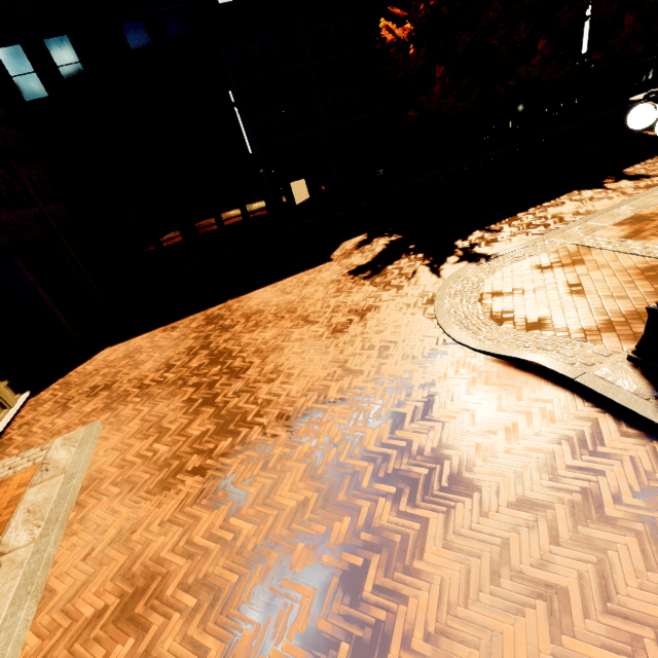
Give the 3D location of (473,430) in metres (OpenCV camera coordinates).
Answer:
(1.94, 1.36, 4.42)

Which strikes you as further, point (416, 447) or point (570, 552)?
point (416, 447)

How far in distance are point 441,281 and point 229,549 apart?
712 cm

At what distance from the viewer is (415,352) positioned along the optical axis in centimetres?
617

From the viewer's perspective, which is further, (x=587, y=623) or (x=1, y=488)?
(x=1, y=488)

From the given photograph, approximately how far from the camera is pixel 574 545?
308cm

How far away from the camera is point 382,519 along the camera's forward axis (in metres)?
3.73

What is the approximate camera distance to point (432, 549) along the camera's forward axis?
11.0ft

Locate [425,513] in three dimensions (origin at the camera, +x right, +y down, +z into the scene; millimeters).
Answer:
(1072, 2059, 3670)

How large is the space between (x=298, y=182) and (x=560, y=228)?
38467 mm

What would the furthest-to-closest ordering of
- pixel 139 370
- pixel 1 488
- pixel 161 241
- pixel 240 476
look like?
pixel 161 241 > pixel 139 370 > pixel 1 488 > pixel 240 476

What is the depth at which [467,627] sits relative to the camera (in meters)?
2.80

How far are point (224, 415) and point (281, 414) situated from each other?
1.16m

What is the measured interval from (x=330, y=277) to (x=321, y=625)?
8.76 metres

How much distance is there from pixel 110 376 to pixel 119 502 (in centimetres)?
470

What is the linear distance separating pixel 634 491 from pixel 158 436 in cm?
679

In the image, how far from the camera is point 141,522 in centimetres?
455

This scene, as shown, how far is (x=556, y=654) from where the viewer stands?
2.54m

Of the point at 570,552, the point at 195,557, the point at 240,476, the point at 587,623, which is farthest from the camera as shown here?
the point at 240,476

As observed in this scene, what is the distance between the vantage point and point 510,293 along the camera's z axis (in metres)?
7.00

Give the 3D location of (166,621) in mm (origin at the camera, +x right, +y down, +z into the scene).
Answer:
(-1701, 3053, 3434)

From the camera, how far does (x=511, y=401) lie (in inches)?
183

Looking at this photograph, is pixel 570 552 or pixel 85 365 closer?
pixel 570 552
